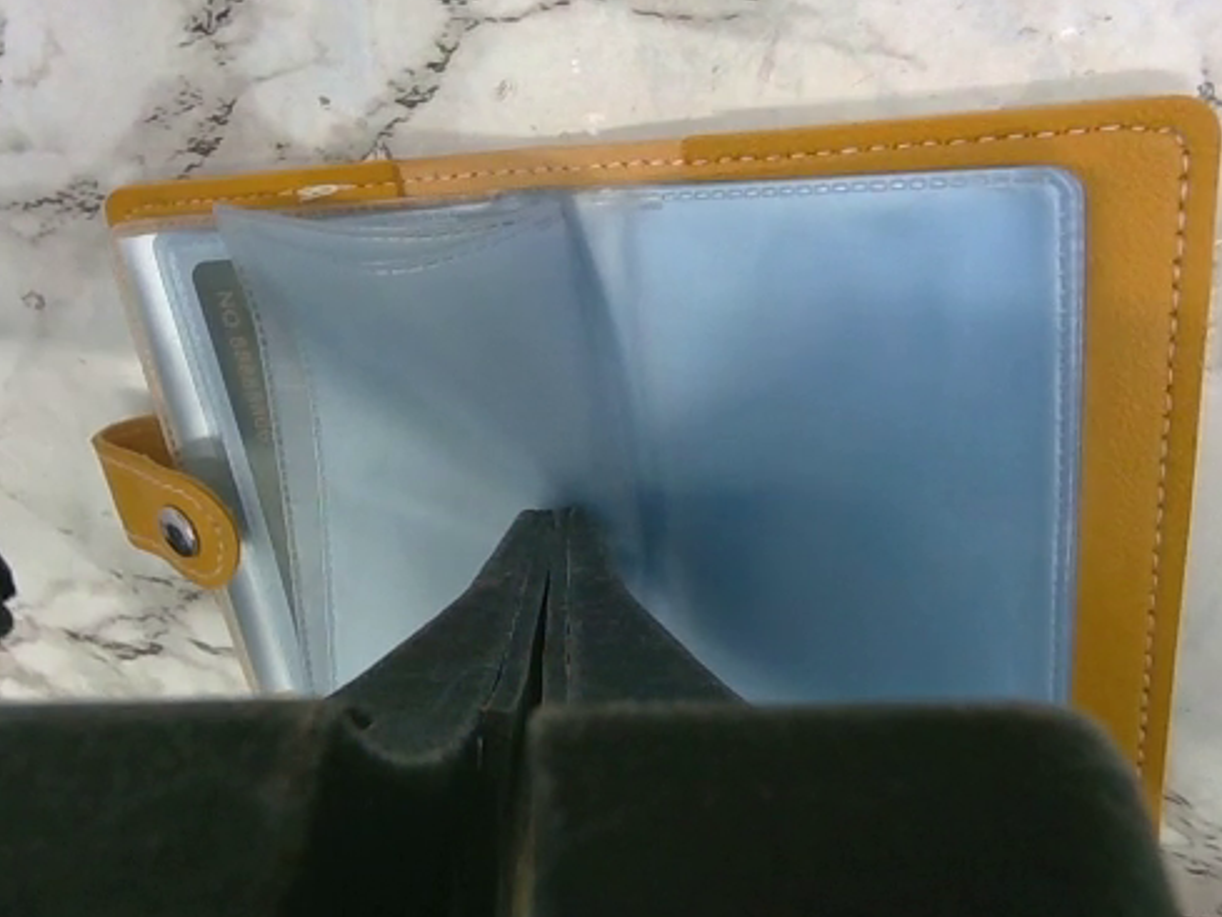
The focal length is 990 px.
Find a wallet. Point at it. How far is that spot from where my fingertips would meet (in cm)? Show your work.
Where the fingertips would meet: pixel (558, 535), depth ≈ 14.9 cm
Wallet: pixel (855, 381), depth ≈ 12.6 cm
Ahead = object depth − fingertip depth = 12.6 − 14.9 = -2.3 cm
Right of the fingertips ≈ 3.9 cm
Down from the fingertips ≈ -2.3 cm
Total distance = √(ahead² + right² + down²) = √((-2.3)² + 3.9² + (-2.3)²) = 5.1 cm
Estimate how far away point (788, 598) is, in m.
0.143
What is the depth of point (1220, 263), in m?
0.109
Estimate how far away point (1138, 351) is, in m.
0.112
